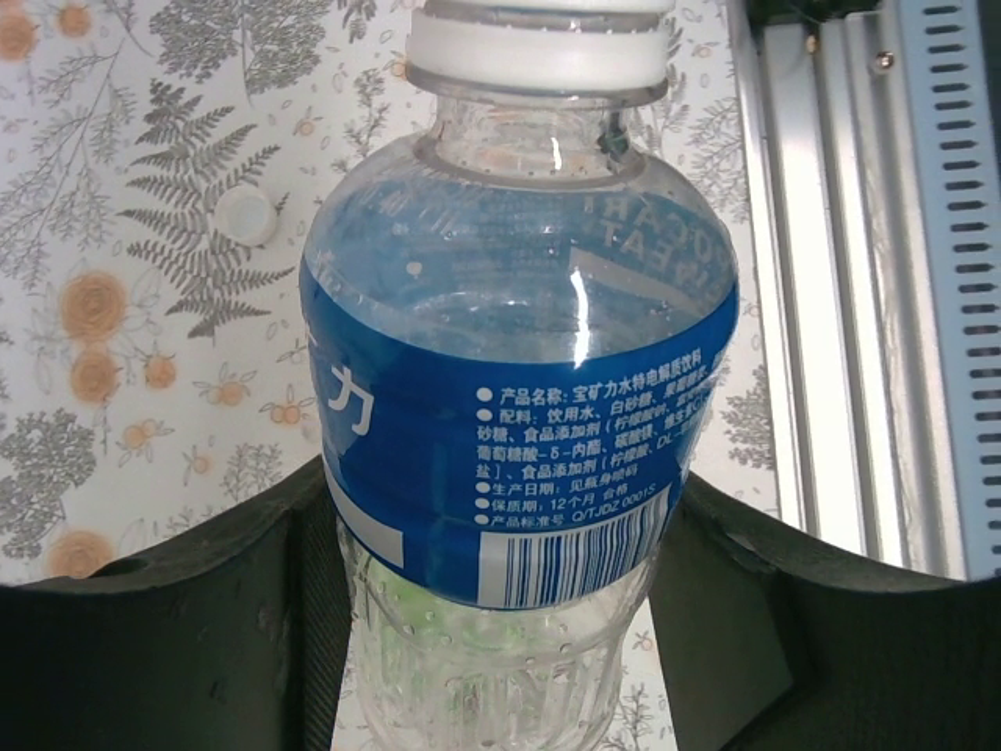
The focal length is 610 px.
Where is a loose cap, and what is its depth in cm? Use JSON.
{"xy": [244, 213], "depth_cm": 34.4}
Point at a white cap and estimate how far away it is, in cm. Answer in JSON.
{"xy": [540, 53], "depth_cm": 6.3}
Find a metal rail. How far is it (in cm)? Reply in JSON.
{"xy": [853, 266], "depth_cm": 32.2}
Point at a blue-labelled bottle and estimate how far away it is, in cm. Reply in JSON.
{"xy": [516, 407], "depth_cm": 6.8}
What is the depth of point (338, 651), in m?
0.121
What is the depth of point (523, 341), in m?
0.068
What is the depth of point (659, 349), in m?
0.071
